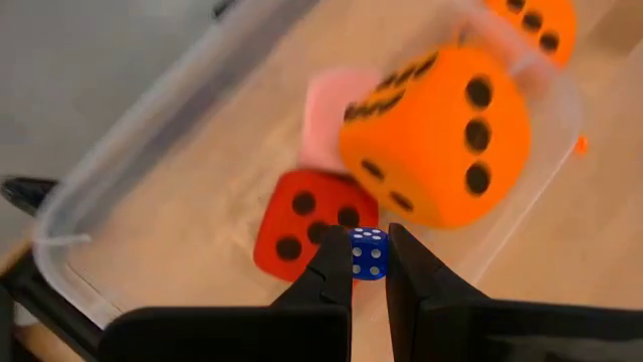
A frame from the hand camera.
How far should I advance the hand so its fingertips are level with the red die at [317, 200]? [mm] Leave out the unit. 118
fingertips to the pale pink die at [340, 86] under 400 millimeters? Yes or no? yes
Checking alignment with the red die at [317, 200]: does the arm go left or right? left
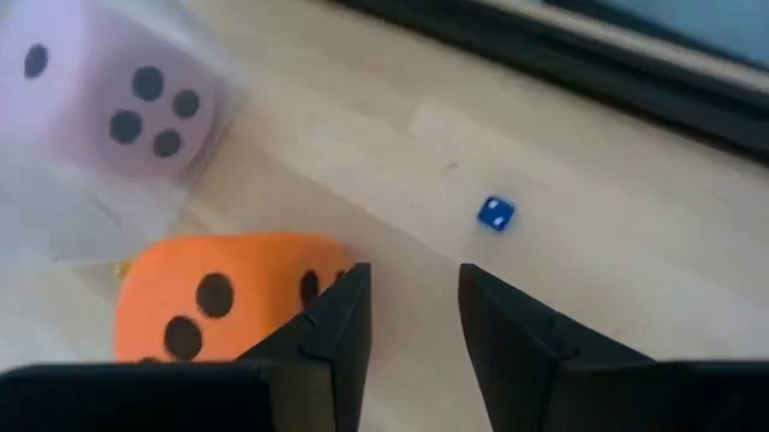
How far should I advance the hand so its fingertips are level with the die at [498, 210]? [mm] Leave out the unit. 77
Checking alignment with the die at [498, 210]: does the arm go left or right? right
